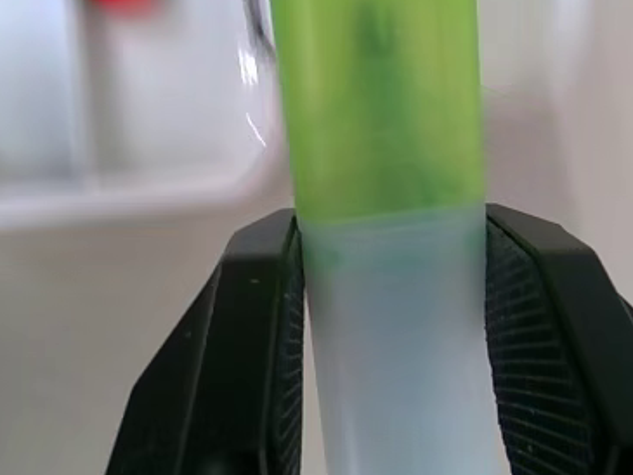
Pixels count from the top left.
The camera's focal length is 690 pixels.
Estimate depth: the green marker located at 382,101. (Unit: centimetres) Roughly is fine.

Around 8 cm.

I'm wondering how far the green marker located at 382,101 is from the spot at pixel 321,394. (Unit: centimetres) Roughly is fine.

It's about 4 cm.

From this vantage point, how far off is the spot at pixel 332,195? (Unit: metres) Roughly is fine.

The depth is 0.09 m.

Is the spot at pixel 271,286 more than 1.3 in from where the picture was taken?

yes

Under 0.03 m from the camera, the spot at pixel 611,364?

no

